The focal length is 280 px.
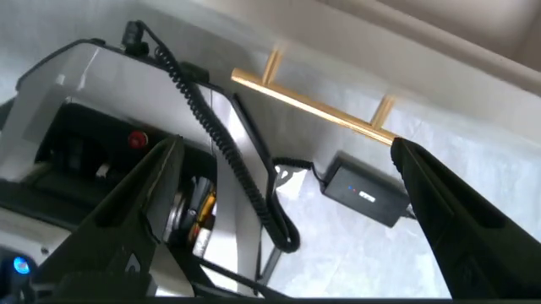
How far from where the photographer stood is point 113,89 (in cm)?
45.0

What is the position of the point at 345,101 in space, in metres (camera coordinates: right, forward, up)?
(0.187, 0.677, 0.122)

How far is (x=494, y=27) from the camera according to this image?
0.261 metres

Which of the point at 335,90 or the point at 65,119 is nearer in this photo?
the point at 65,119

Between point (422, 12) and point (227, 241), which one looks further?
point (227, 241)

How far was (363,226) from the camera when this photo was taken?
30.02 inches

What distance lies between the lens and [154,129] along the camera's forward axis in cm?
46.9

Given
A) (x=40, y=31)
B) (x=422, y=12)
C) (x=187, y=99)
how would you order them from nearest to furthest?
(x=422, y=12), (x=187, y=99), (x=40, y=31)

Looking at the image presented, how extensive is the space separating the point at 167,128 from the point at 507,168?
0.800 metres

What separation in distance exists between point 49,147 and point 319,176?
0.588m

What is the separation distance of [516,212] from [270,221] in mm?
677

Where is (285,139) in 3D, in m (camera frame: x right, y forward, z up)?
(0.042, 0.721, 0.030)

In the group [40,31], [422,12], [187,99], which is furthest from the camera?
[40,31]

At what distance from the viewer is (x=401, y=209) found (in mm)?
716

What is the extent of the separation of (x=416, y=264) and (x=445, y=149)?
354 mm

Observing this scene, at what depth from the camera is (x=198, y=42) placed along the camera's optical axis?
0.647 metres

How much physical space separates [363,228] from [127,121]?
643 mm

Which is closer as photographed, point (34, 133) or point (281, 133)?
point (34, 133)

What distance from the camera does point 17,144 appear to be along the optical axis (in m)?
0.476

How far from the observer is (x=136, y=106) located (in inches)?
18.00

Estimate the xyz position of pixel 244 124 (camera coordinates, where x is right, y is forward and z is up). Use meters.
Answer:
(-0.041, 0.461, 0.045)

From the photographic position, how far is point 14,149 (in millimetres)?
479

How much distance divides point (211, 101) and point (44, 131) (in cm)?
30.1
